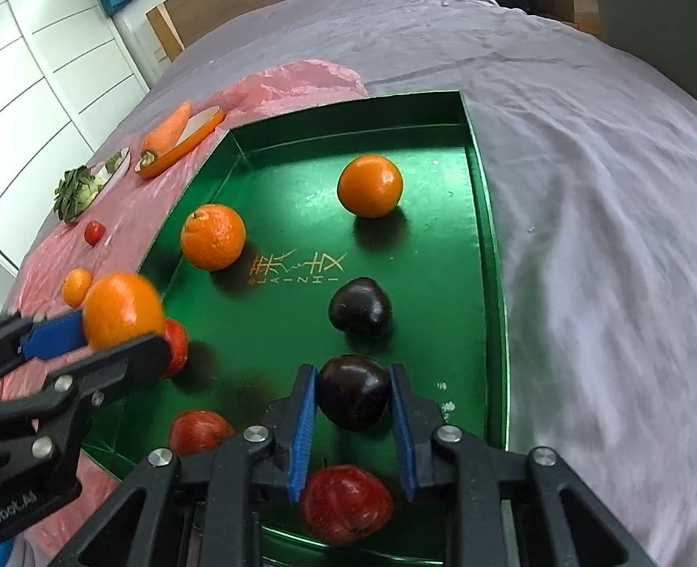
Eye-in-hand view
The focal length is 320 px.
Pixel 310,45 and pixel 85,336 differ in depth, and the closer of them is pixel 85,336.
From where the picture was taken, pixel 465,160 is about 20.5 centimetres away.
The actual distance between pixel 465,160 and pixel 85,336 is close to 24.7 centimetres.
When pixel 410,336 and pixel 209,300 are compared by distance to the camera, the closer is pixel 410,336.
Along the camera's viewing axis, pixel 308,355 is 15.4 centimetres out.
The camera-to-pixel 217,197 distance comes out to 26.1 centimetres.
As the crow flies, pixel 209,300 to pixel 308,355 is 8.5 centimetres.
